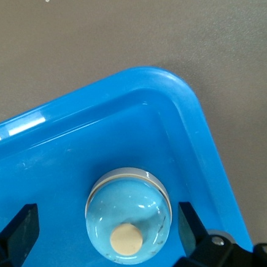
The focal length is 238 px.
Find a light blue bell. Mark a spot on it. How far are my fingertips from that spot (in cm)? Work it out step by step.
Where the fingertips would meet: at (107, 207), depth ~ 16.4 cm
Light blue bell: at (128, 212), depth ~ 15.0 cm
Ahead = object depth - fingertip depth = 15.0 - 16.4 = -1.4 cm
Right of the fingertips ~ 1.4 cm
Down from the fingertips ~ -0.2 cm
Distance = sqrt(ahead**2 + right**2 + down**2) = sqrt((-1.4)**2 + 1.4**2 + (-0.2)**2) = 2.0 cm
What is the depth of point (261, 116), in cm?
17.6
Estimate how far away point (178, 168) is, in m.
0.181
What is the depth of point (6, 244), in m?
0.112
